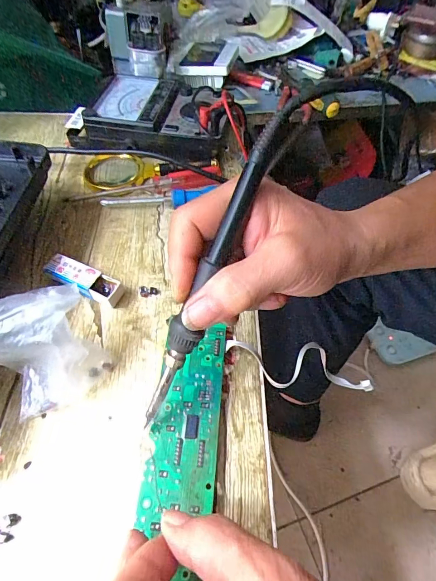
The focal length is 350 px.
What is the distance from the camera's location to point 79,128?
0.434 metres

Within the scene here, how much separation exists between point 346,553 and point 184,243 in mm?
655

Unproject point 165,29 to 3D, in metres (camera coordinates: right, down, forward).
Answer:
(-0.087, -0.437, 0.584)

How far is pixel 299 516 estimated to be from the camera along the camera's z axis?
0.614 metres

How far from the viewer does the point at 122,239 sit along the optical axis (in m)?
0.350

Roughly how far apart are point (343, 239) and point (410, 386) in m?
0.704

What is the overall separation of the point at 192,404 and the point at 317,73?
0.632 meters

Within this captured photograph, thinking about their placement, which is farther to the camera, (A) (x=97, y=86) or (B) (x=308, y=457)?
(B) (x=308, y=457)

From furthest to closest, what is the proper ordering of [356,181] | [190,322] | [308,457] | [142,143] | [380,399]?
[356,181], [380,399], [308,457], [142,143], [190,322]

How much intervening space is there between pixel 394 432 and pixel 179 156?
0.681 meters

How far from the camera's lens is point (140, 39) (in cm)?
47.8

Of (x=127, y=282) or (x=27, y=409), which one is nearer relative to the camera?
(x=27, y=409)

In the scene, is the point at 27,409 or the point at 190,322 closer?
the point at 190,322

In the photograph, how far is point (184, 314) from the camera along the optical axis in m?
0.190

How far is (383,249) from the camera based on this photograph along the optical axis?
0.770ft

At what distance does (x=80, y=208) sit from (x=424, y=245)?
1.078ft

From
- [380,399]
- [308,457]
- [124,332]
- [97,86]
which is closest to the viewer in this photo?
[124,332]

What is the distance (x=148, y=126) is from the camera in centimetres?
39.7

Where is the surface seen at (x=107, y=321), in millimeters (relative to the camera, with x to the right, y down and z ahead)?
(-94, 26, 298)

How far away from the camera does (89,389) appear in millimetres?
263

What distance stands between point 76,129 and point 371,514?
77.9 centimetres

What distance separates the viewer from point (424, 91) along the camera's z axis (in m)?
0.650

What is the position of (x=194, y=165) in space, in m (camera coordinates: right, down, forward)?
(-0.028, -0.145, 0.406)
